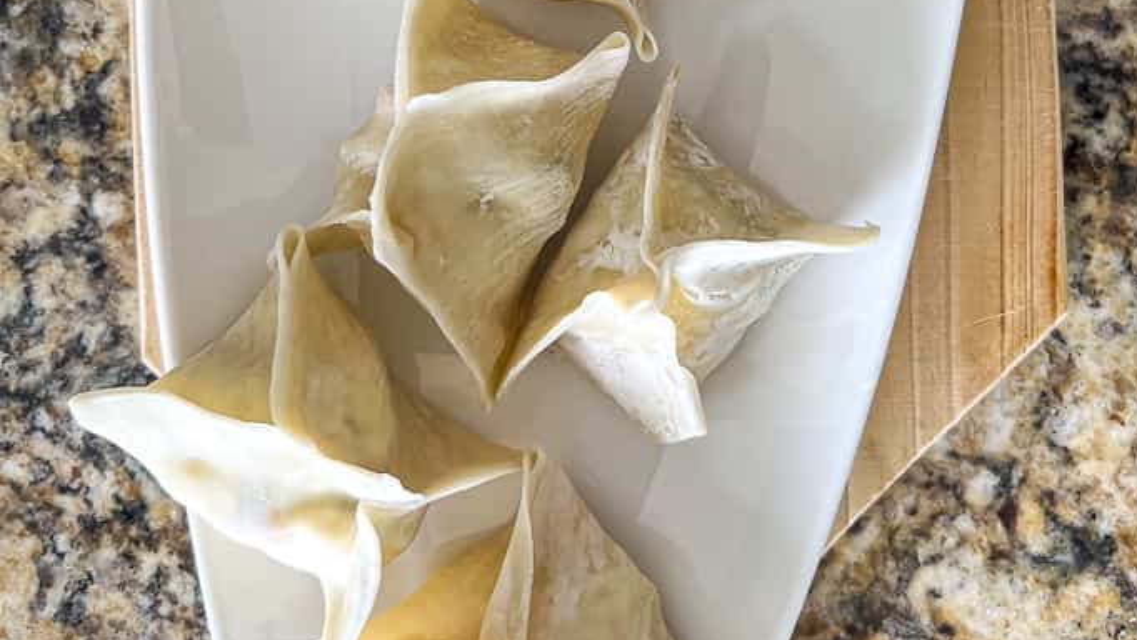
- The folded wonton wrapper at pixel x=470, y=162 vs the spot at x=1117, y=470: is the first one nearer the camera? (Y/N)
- Y
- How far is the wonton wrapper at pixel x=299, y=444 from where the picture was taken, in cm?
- about 38.3 centimetres
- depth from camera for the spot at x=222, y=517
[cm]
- about 39.6 centimetres
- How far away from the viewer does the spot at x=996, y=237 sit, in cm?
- about 43.7 centimetres
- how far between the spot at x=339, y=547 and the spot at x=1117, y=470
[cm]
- about 16.6 centimetres
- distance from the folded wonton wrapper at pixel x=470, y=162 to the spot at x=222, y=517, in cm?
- about 7.2 centimetres
